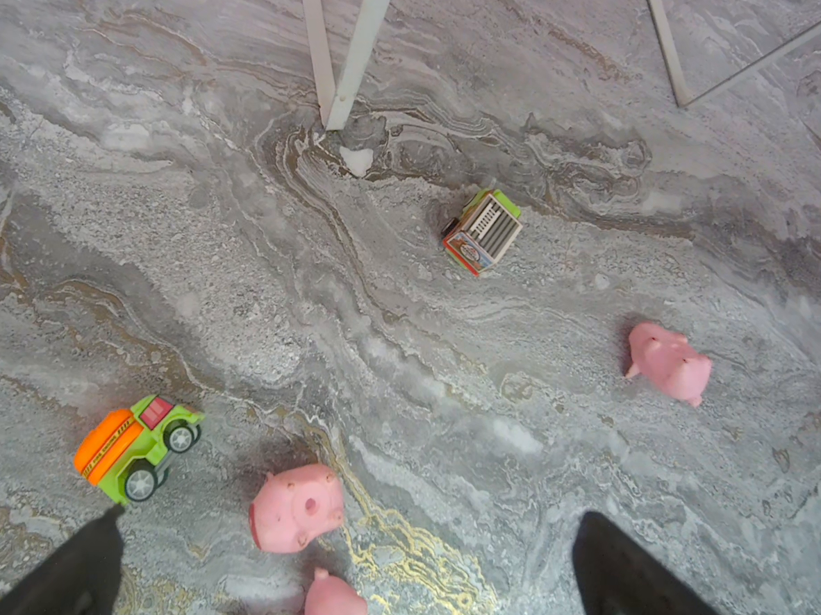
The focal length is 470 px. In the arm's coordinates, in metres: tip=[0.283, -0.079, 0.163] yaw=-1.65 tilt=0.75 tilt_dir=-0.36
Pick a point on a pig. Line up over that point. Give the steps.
Pig: pixel (674, 368)
Going straight down, the gripper lands at: (274, 453)
Offset right in the image ~ 0.222 m
Offset up in the image ~ 0.041 m
Image right, in the arm's axes = (cos(yaw), sin(yaw)) = (cos(-1.65), sin(-1.65)) = (-0.079, -0.997)
Image up, in the arm's axes = (-sin(yaw), cos(yaw)) = (0.997, -0.079)
Move = offset right * image right + offset up * image up = 0.222 * (-0.079, -0.997) + 0.041 * (0.997, -0.079) = (0.023, -0.225) m
Goal = tip + move = (0.283, -0.079) + (0.023, -0.225) = (0.306, -0.304) m
Length of the move = sqrt(0.023**2 + (-0.225)**2) = 0.226 m
Lined up before moving (within 0.02 m)? 0.226 >= 0.02, so no
